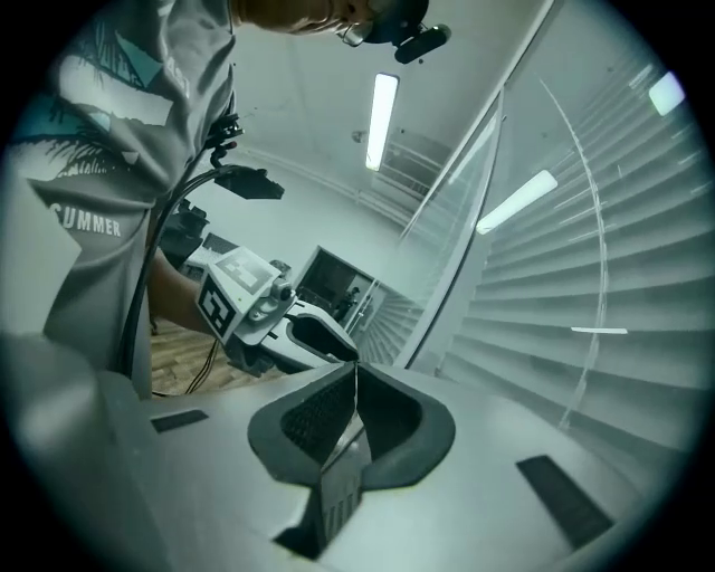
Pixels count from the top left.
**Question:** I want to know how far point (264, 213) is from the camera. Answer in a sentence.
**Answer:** The camera sees point (264, 213) at a depth of 298 cm.

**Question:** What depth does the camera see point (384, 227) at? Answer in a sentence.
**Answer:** The z-distance from the camera to point (384, 227) is 306 cm.

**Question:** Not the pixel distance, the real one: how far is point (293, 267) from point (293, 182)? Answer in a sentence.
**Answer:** The real-world distance between point (293, 267) and point (293, 182) is approximately 177 cm.

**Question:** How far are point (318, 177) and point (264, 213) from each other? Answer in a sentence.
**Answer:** A straight line from point (318, 177) to point (264, 213) would be 131 cm long.

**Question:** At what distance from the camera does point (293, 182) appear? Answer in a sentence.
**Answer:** The depth at point (293, 182) is 303 cm.

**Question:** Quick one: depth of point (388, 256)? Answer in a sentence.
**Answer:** The camera sees point (388, 256) at a depth of 304 cm.

